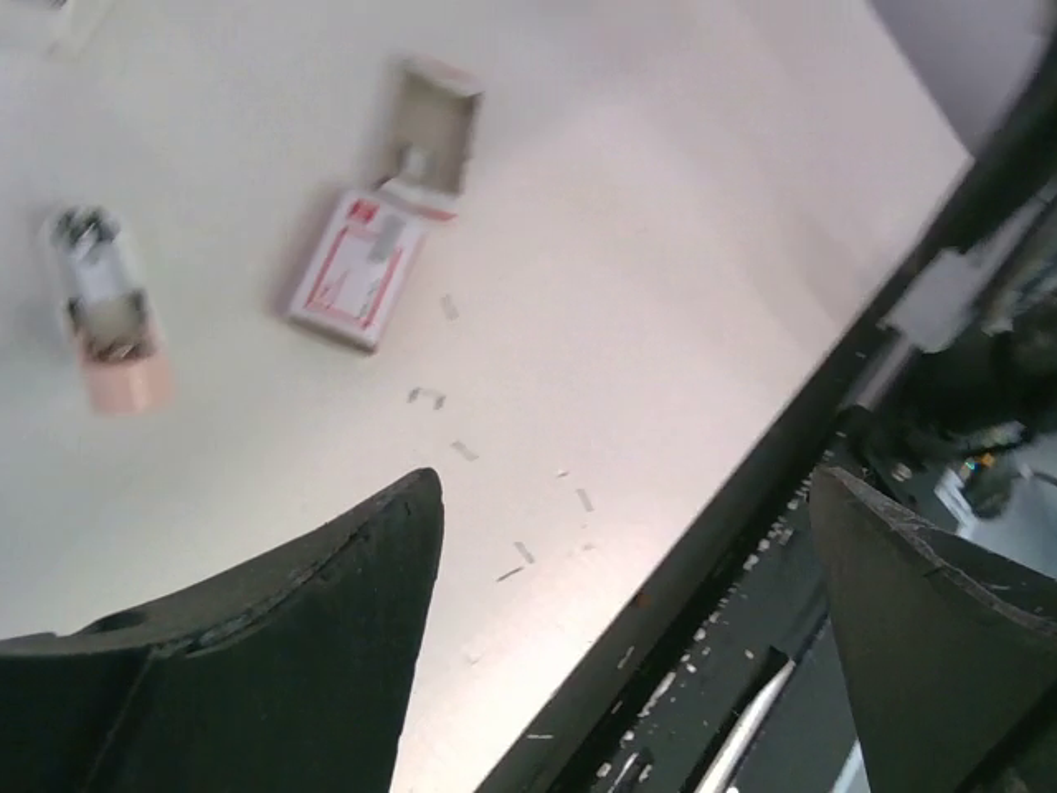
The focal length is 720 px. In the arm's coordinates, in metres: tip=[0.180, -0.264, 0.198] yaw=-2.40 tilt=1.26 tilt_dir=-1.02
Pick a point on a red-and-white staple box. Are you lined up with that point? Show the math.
Red-and-white staple box: pixel (364, 263)
Going straight down, the gripper lands at: (403, 564)
Gap right in the picture ≈ -0.034 m
Gap up in the picture ≈ 0.125 m
Picture right, in the arm's axes = (cos(yaw), sin(yaw)) = (cos(-2.40), sin(-2.40)) = (-0.737, -0.675)
Picture up, in the arm's axes = (-sin(yaw), cos(yaw)) = (0.675, -0.737)
Move = gap right × picture right + gap up × picture up = -0.034 × (-0.737, -0.675) + 0.125 × (0.675, -0.737) = (0.109, -0.069) m
Goal = tip + move = (0.180, -0.264) + (0.109, -0.069) = (0.289, -0.333) m
Distance to move = √(0.109² + (-0.069)²) = 0.129 m
Lined up (within 0.02 m)? 0.129 ≥ 0.02, so no
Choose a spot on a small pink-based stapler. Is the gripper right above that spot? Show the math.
Small pink-based stapler: pixel (104, 314)
Going straight down, the gripper lands at: (403, 564)
Gap right in the picture ≈ -0.118 m
Gap up in the picture ≈ 0.080 m
Picture right, in the arm's axes = (cos(yaw), sin(yaw)) = (cos(-2.40), sin(-2.40)) = (-0.737, -0.675)
Picture up, in the arm's axes = (-sin(yaw), cos(yaw)) = (0.675, -0.737)
Move = gap right × picture right + gap up × picture up = -0.118 × (-0.737, -0.675) + 0.080 × (0.675, -0.737) = (0.141, 0.021) m
Goal = tip + move = (0.180, -0.264) + (0.141, 0.021) = (0.321, -0.243) m
Distance to move = √(0.141² + 0.021²) = 0.143 m
Lined up (within 0.02 m)? 0.143 ≥ 0.02, so no
